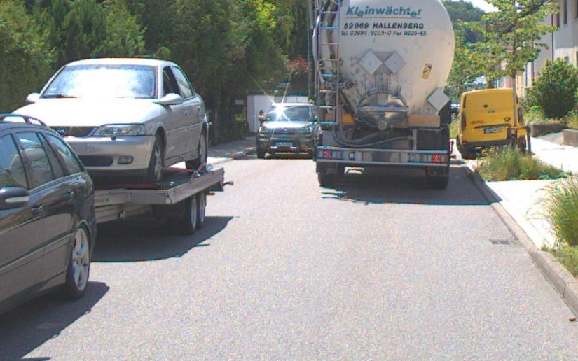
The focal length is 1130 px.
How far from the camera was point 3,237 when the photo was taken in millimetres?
7217

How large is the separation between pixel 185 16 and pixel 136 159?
901 inches

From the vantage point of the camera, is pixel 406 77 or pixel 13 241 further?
pixel 406 77

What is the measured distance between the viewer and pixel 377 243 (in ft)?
42.5

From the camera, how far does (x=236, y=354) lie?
281 inches

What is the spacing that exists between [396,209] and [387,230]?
2.73 metres

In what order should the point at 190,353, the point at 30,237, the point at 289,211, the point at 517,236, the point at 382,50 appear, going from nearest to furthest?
1. the point at 190,353
2. the point at 30,237
3. the point at 517,236
4. the point at 289,211
5. the point at 382,50

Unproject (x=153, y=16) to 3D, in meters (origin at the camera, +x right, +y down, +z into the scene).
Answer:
(-4.18, -4.84, 35.03)

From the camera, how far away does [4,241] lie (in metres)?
7.18

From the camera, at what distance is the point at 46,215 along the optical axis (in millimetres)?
7970

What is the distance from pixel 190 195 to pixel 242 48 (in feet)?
86.9

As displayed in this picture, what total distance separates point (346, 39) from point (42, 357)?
1280cm

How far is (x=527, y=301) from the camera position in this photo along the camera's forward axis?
9.20m

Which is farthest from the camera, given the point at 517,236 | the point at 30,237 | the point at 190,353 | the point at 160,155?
the point at 517,236

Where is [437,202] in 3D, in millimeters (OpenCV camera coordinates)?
(2429, 340, 18444)

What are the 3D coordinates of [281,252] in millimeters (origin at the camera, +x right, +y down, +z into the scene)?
(-78, 720, 12055)

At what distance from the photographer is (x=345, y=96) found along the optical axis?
767 inches

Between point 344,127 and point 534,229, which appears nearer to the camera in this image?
point 534,229

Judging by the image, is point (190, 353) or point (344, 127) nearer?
point (190, 353)

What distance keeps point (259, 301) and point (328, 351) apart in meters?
1.78

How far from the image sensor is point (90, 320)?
8.31m

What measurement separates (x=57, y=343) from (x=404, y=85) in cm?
1235

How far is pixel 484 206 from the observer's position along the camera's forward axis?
17.8 metres
